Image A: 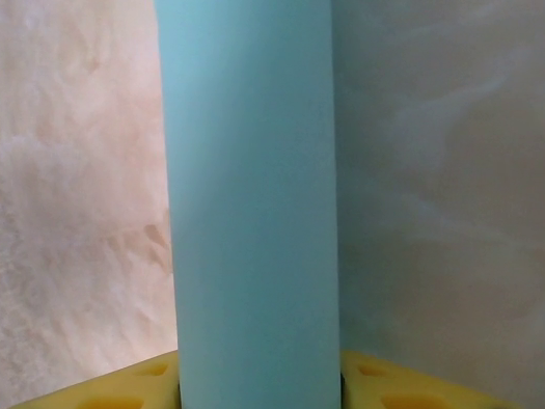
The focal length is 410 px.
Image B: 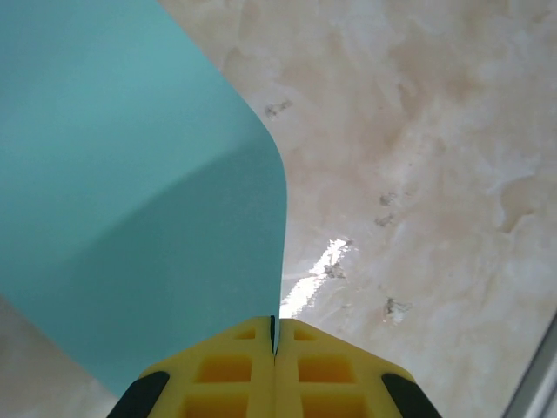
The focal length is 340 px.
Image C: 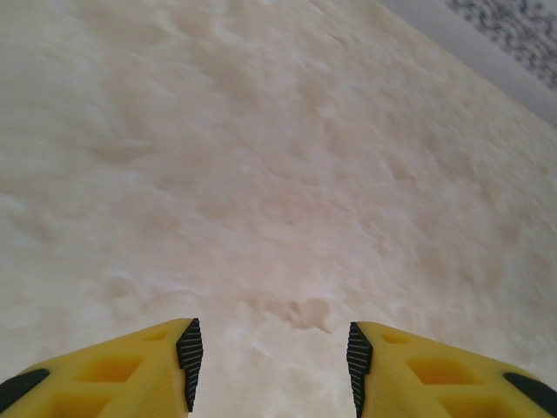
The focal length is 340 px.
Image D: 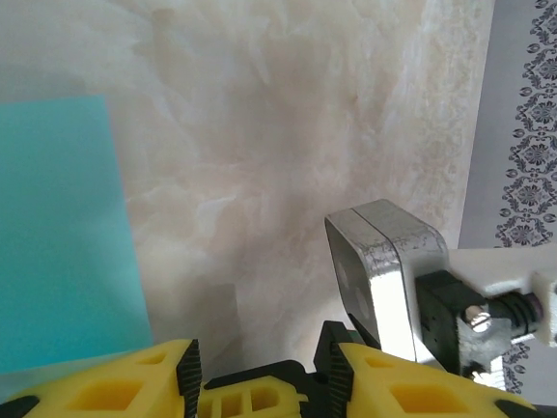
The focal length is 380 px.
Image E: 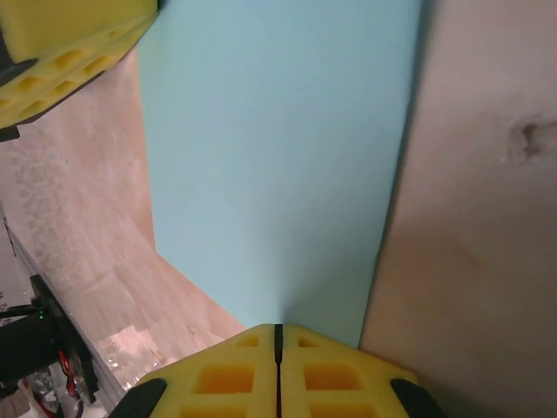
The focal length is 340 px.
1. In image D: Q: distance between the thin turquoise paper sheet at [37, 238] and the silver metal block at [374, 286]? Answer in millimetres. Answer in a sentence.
The estimated distance from the silver metal block at [374, 286] to the thin turquoise paper sheet at [37, 238] is 87mm.
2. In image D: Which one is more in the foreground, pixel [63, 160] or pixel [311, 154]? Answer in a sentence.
Of pixel [63, 160] and pixel [311, 154], the camera is closer to pixel [63, 160].
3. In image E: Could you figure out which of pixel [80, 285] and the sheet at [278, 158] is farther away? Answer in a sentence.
Comparing how far pixel [80, 285] and the sheet at [278, 158] are from the camera, the farther is pixel [80, 285].
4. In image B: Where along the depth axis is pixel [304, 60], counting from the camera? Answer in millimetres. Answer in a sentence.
The camera depth at pixel [304, 60] is 159mm.
